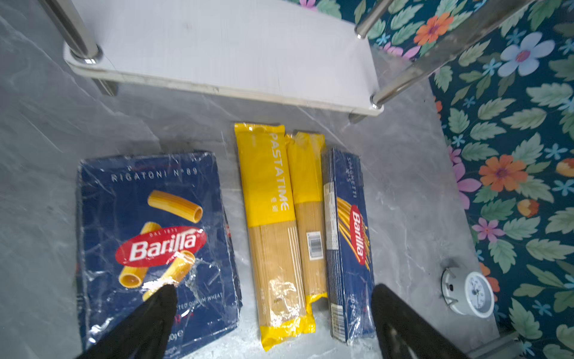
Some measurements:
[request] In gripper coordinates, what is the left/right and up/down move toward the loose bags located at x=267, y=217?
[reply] left 1.0 cm / down 9.8 cm
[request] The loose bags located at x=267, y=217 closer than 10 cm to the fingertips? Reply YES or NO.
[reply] NO
